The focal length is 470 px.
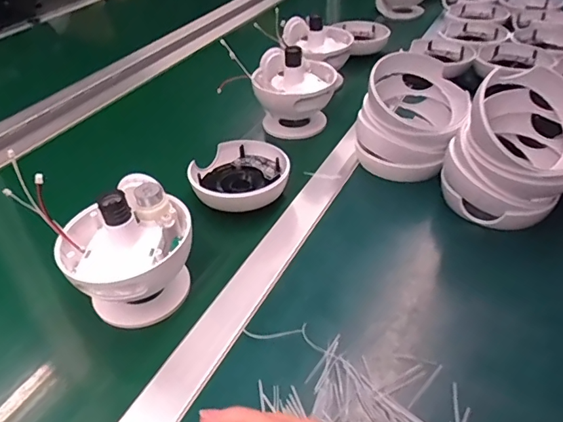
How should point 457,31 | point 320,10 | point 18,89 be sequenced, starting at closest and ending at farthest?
point 457,31
point 18,89
point 320,10

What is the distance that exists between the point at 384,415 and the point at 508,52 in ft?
2.30

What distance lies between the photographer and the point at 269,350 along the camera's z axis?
0.39 meters

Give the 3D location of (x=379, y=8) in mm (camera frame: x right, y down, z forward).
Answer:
(232, -479, 1132)

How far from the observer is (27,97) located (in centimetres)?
129.5

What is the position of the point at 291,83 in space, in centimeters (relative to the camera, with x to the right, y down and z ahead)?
(1.4, -17.7, 65.6)

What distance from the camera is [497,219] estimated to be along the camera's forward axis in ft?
1.65

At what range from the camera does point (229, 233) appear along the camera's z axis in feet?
1.91

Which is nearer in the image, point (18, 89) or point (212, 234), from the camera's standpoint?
point (212, 234)

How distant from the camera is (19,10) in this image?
1225mm

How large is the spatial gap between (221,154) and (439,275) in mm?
290

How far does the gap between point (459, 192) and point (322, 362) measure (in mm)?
246

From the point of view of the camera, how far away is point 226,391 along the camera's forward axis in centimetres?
36.3

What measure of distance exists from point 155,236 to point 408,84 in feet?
1.28

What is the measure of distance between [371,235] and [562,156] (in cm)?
21.9

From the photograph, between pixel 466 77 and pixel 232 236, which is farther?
pixel 466 77

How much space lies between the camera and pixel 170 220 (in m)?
0.42

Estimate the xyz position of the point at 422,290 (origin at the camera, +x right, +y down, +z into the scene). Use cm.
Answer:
(12.9, 7.3, 44.0)

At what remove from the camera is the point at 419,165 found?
55.8 cm

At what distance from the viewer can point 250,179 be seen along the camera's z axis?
57.5 cm

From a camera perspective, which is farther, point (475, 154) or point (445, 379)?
point (475, 154)

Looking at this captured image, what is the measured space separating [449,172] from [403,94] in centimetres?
15.7

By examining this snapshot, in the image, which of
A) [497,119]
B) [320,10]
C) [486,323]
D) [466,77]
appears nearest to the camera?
[486,323]
